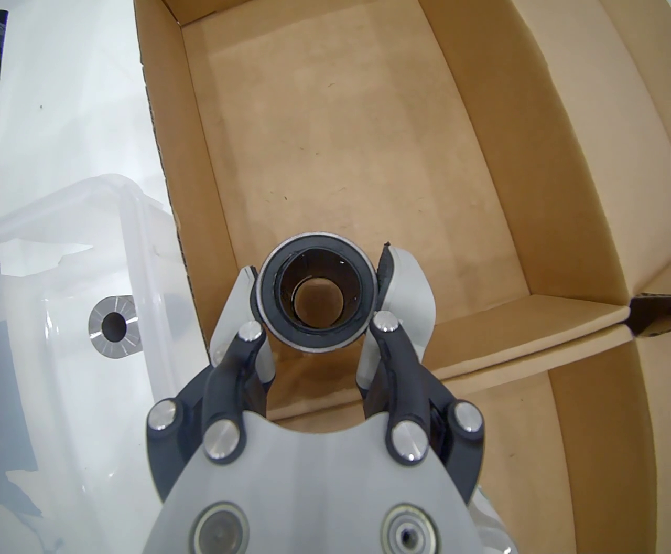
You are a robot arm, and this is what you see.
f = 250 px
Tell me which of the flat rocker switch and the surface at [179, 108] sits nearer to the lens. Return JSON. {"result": null}
depth of the black bushing
Report lengths in cm. Return JSON. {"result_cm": 10.5}
What depth does the camera see the surface at [261, 46] at in cm? Return JSON. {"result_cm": 19.6}
how far away is the surface at [130, 419] from the camera in this shot
Report lengths in cm. Return JSON. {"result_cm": 19.3}
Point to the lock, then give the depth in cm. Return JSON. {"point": null, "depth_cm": null}
